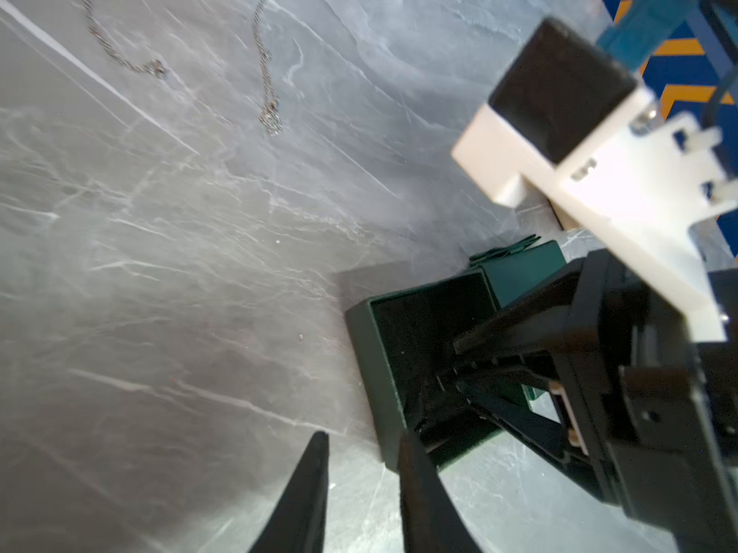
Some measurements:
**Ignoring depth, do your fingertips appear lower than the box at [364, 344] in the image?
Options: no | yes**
yes

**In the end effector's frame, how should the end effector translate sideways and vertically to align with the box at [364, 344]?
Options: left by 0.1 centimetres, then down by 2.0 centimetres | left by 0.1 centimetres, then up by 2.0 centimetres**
left by 0.1 centimetres, then down by 2.0 centimetres

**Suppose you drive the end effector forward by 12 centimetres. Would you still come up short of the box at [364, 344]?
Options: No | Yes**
No

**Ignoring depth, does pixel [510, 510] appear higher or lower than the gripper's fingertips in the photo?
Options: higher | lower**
lower

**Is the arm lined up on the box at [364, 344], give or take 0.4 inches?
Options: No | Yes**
No

